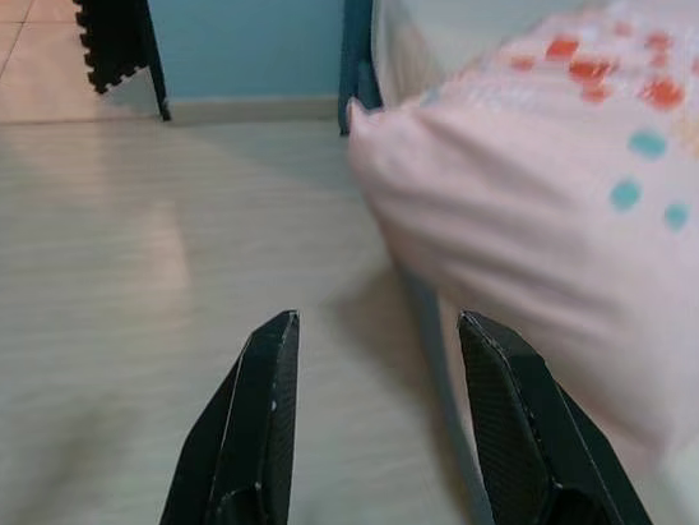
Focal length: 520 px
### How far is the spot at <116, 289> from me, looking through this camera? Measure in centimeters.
93.7 cm

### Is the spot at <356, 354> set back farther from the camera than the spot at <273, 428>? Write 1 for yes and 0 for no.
1

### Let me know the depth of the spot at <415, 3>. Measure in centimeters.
83.4 cm

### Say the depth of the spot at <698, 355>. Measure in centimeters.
32.3 cm

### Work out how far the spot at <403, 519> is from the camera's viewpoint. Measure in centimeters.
76.6 cm

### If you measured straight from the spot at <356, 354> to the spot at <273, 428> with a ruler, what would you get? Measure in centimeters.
83.3 cm

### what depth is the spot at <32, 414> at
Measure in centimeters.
82.4 cm

